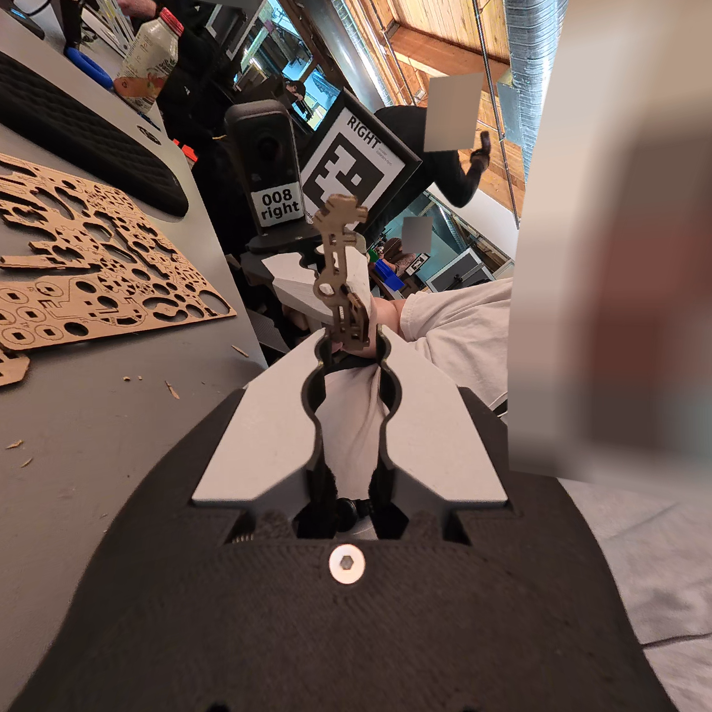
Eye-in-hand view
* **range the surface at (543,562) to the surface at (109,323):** 227 millimetres
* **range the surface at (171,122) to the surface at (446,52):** 4821 millimetres
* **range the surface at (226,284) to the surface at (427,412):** 311 millimetres
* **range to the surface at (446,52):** 4302 millimetres
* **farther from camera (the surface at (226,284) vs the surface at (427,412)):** the surface at (226,284)
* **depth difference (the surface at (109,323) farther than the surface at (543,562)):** 125 millimetres
